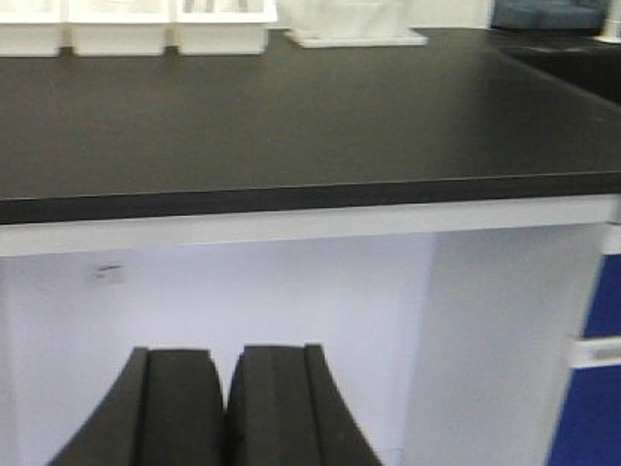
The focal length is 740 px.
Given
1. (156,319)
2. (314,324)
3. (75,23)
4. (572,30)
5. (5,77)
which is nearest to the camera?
(5,77)

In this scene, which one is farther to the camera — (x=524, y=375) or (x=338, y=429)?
(x=524, y=375)

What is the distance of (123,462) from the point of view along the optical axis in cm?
8.8

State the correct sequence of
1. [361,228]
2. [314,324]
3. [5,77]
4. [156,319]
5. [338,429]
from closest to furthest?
[338,429]
[361,228]
[5,77]
[156,319]
[314,324]

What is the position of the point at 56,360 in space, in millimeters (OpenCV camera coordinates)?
(-383, 193, 1089)

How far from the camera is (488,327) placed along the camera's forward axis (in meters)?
1.05

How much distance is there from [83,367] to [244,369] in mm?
1070

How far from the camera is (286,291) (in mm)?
1171

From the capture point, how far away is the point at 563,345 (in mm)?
893

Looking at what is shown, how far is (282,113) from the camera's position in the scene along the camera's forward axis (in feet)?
2.81

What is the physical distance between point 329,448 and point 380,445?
1.33 meters

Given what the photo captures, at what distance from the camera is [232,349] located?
1.19 meters

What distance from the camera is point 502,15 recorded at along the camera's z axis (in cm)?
140.8

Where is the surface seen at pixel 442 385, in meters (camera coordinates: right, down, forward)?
(0.202, 0.237, 1.194)

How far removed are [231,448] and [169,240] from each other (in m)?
0.57

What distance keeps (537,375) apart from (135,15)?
721 millimetres

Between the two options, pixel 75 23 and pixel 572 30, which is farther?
pixel 572 30

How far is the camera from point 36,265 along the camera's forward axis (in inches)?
40.01

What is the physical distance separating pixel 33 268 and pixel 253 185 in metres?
0.50

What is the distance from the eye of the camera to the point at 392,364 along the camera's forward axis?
1291 millimetres

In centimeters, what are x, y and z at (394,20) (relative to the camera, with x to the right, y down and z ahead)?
(13.9, -35.6, 125.5)

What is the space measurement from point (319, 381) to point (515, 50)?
1.25 m

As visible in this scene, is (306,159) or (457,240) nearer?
(306,159)
